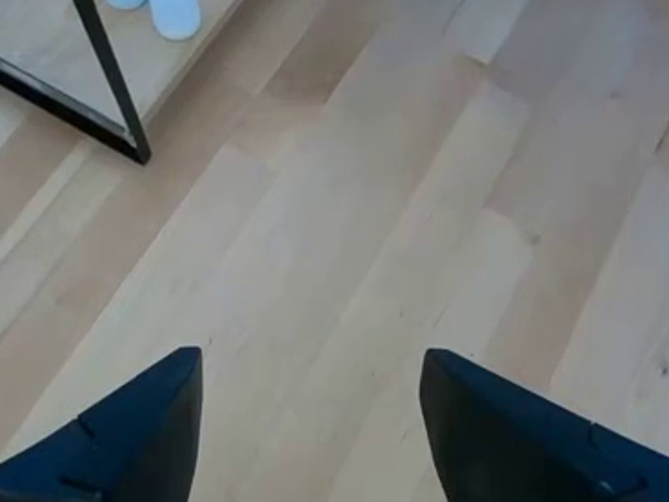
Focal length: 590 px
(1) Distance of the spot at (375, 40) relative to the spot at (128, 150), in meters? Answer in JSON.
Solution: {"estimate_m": 0.218}
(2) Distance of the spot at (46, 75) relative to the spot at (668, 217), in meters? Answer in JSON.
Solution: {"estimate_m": 0.460}
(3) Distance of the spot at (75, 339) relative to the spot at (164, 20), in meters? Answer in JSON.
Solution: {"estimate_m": 0.226}
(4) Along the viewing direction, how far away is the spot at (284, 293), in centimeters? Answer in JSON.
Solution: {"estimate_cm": 40.7}
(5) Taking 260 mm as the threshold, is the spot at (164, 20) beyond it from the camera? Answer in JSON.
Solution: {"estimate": true}
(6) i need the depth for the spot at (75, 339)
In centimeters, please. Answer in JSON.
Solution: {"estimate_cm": 37.6}
